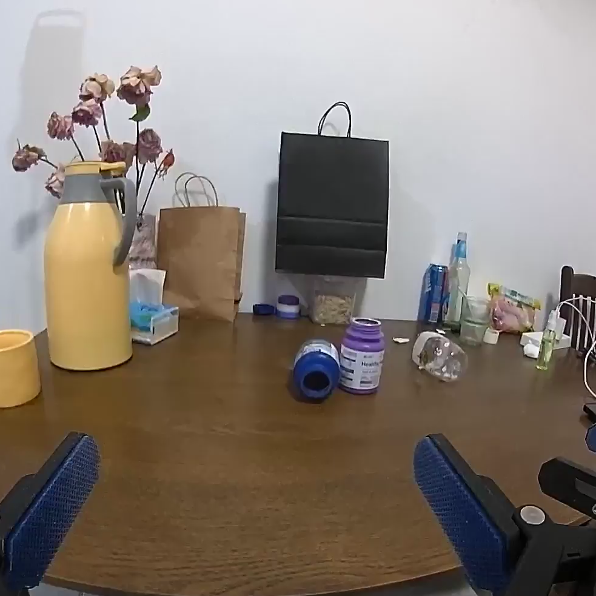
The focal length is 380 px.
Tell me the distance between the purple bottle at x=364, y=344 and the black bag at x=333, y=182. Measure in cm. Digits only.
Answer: 44.0
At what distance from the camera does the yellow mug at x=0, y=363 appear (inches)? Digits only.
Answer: 14.5
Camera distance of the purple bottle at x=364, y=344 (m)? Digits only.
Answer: 0.496
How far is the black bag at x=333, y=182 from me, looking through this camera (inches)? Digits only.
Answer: 30.4
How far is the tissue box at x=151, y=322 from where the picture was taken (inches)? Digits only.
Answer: 25.4
